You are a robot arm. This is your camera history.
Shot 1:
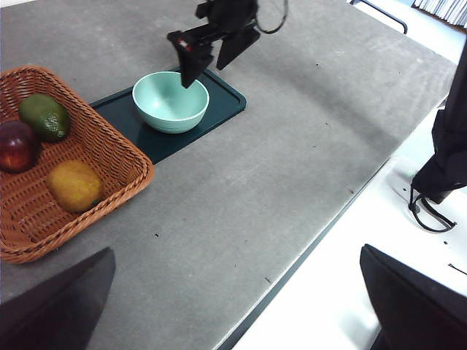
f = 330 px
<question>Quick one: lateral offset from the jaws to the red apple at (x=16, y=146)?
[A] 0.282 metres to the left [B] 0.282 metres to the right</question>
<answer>[A] 0.282 metres to the left</answer>
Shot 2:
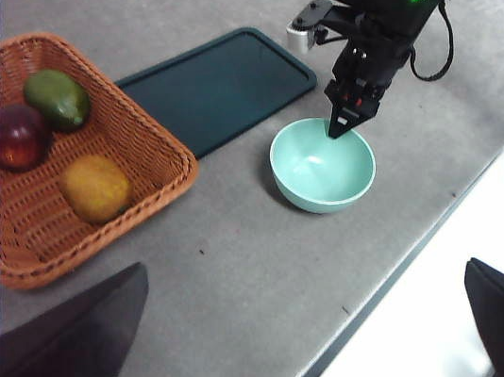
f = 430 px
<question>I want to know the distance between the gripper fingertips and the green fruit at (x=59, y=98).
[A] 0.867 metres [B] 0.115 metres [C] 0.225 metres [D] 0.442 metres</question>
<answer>[D] 0.442 metres</answer>
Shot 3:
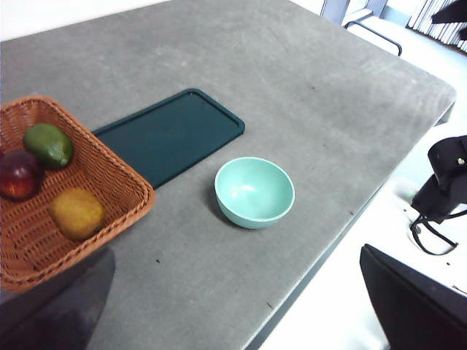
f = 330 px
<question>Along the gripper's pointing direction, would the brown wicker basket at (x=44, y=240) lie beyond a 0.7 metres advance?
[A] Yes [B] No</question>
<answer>[B] No</answer>
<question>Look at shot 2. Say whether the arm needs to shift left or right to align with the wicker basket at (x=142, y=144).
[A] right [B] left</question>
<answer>[B] left</answer>
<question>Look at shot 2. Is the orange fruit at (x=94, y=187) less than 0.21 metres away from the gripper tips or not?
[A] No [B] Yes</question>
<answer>[A] No</answer>
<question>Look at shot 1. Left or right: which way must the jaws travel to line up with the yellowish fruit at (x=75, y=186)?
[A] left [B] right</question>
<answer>[A] left</answer>
